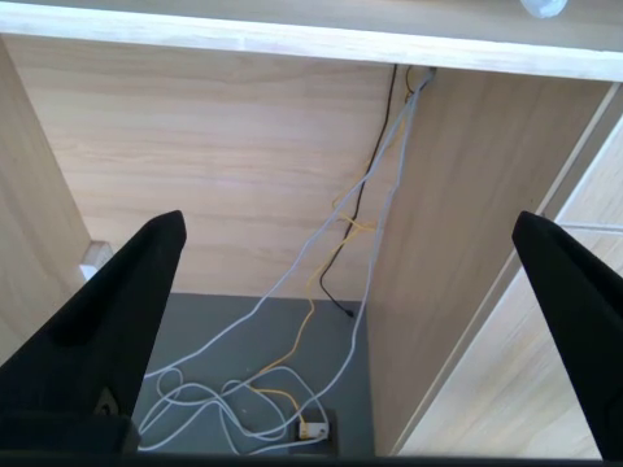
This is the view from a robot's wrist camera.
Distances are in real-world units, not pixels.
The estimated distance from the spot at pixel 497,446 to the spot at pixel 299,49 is 726 millimeters.
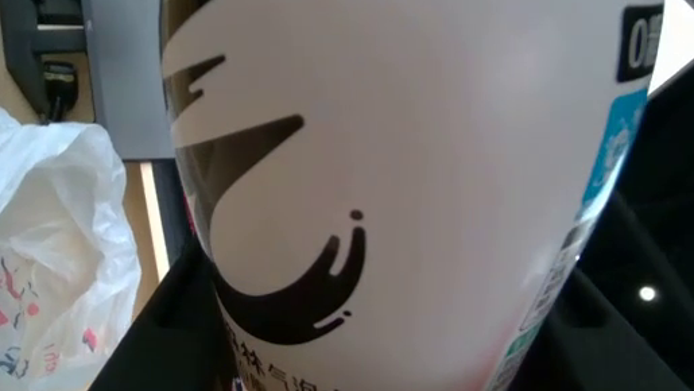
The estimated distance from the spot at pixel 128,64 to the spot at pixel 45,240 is 390 millimeters.
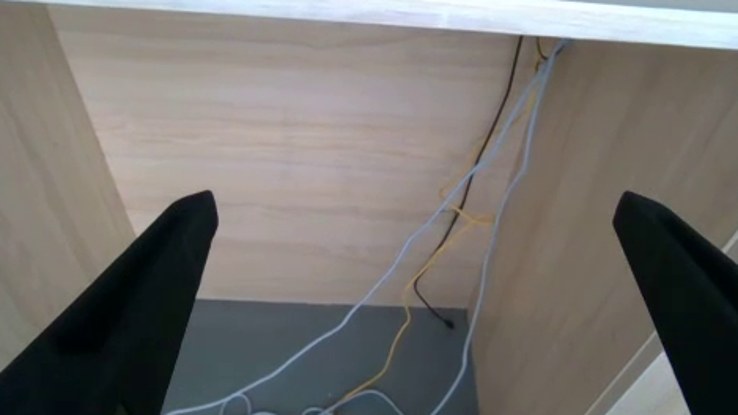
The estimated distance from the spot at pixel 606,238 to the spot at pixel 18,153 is 739 millimeters.
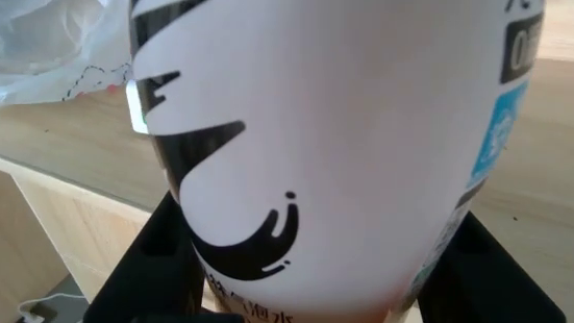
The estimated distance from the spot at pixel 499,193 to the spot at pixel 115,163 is 338 millimeters.
